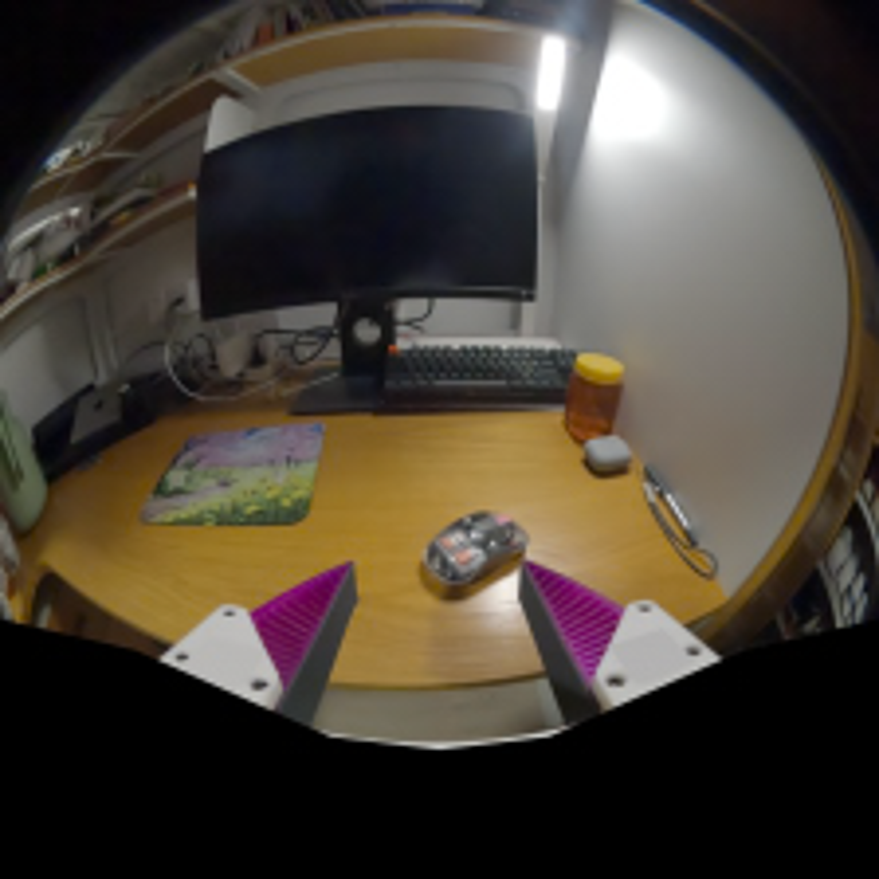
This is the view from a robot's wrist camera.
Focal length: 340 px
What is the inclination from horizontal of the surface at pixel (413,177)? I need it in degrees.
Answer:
88°
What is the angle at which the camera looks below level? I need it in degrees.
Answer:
33°
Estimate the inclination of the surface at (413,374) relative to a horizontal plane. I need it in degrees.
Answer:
14°
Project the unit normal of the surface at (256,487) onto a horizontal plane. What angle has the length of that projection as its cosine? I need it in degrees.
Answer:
90°
